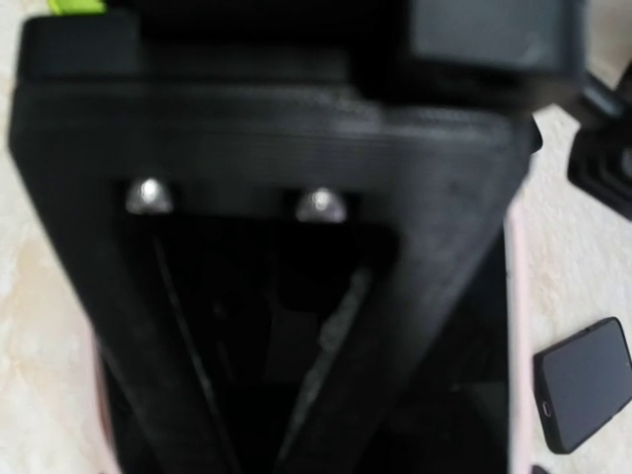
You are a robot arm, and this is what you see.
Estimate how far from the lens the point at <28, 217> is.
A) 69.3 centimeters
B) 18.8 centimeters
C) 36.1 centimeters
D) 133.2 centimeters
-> B)
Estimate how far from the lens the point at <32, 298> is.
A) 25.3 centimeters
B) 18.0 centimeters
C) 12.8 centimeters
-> B)
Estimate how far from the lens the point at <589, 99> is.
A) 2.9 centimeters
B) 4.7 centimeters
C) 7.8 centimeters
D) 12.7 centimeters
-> C)
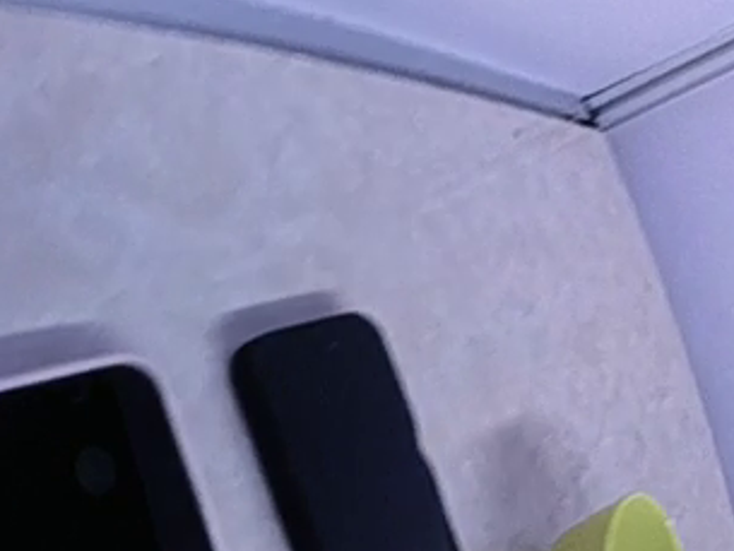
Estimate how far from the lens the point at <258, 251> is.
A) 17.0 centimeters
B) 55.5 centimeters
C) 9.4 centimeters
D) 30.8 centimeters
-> D)
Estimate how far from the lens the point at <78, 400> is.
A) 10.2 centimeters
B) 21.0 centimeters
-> B)
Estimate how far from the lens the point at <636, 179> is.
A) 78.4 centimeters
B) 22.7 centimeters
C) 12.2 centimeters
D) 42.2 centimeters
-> A)
